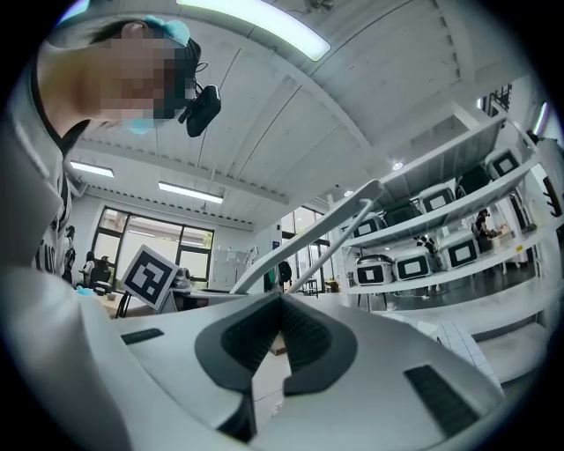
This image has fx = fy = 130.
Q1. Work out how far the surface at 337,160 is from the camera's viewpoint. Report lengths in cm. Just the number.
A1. 190.1

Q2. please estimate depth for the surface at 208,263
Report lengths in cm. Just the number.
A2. 314.4

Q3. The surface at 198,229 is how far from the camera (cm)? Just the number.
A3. 327.2

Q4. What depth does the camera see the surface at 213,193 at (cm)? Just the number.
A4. 248.8

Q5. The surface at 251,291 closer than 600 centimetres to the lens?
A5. Yep.

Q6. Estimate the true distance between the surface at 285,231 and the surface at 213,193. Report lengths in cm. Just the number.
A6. 237.7

